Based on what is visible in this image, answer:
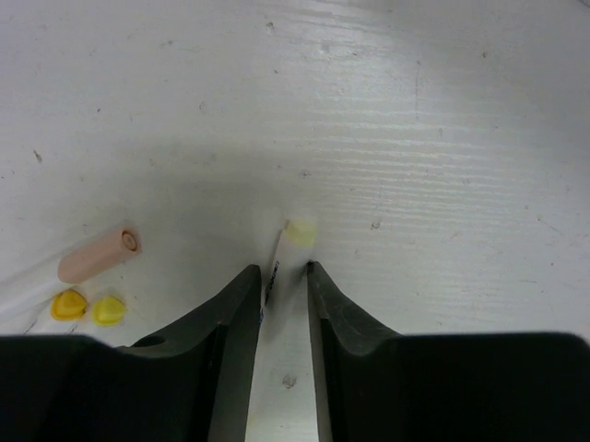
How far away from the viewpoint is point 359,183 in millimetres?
136

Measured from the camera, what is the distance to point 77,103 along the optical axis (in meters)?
0.130

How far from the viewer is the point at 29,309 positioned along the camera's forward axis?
15.6 centimetres

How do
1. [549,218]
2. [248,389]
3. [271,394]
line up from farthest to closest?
1. [271,394]
2. [549,218]
3. [248,389]

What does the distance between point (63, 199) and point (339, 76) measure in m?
0.115

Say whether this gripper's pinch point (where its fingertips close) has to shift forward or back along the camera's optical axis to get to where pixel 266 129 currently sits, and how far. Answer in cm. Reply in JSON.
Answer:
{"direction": "back", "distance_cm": 1.8}

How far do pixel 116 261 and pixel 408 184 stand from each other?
0.119m

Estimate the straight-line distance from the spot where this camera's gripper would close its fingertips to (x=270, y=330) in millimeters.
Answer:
28

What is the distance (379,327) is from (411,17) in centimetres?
10.1

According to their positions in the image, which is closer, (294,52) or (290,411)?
(294,52)

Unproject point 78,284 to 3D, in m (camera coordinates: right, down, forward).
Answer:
(-0.092, 0.026, 0.152)

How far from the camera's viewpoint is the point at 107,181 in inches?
5.45

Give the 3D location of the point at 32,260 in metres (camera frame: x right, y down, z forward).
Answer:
(-0.109, 0.015, 0.149)

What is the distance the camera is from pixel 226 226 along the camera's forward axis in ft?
0.468

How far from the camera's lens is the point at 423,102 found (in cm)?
12.7

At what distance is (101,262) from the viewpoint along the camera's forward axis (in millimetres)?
146

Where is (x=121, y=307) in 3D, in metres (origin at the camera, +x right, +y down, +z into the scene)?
(-0.074, 0.035, 0.153)

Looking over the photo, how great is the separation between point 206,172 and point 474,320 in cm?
12.5

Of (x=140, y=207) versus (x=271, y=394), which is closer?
(x=140, y=207)

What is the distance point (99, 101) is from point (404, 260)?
12.9cm

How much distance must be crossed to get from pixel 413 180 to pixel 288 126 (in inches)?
1.98

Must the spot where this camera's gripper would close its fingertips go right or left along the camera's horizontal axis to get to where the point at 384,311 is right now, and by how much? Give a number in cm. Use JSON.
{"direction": "right", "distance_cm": 4.2}

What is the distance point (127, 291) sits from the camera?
0.153 m

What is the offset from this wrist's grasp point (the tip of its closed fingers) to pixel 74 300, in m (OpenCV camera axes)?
(-0.088, 0.013, 0.002)

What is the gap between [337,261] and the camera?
0.146 metres

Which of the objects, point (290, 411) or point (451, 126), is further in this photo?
point (290, 411)

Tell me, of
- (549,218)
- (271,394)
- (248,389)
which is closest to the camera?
(248,389)
